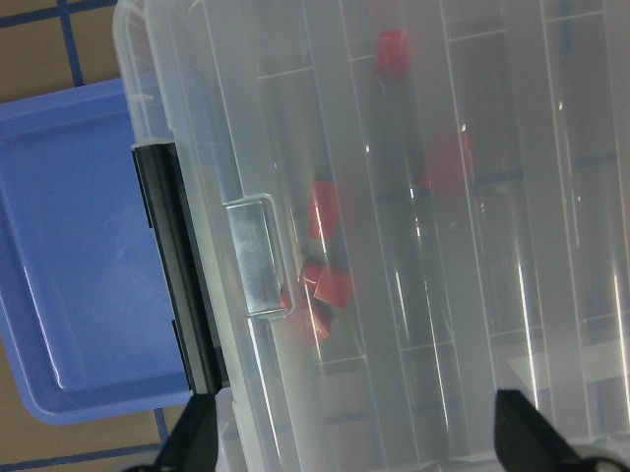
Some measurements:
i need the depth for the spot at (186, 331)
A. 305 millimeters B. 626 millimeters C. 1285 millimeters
A
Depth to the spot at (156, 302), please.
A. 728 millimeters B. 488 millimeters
B
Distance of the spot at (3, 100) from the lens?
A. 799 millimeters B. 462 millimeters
B
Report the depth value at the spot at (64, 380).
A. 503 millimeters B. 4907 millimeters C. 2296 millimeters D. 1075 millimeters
A
